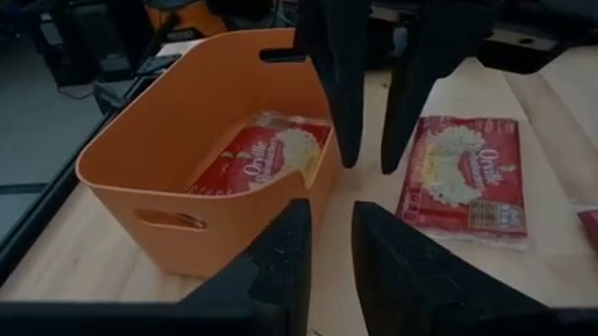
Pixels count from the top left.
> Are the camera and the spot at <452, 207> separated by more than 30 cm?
yes
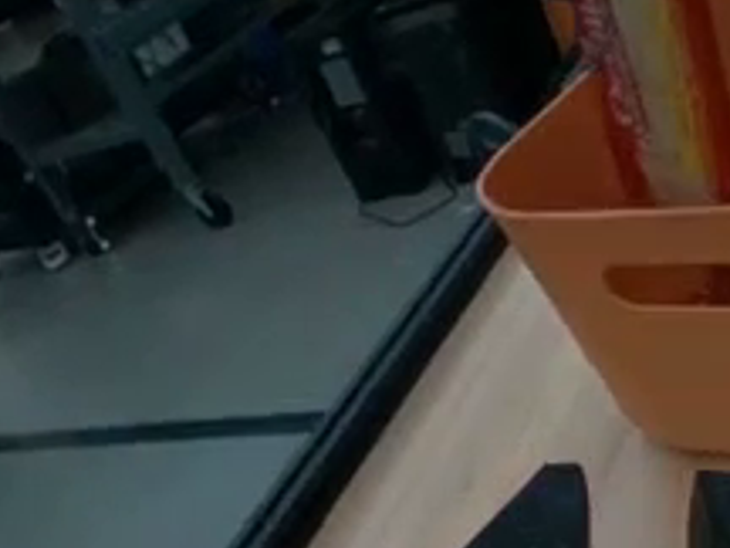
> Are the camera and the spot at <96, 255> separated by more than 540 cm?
no
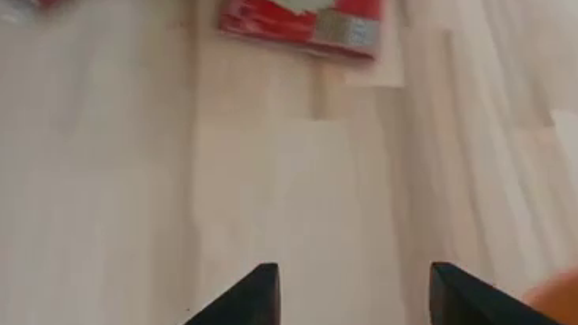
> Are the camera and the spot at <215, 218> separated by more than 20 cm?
yes
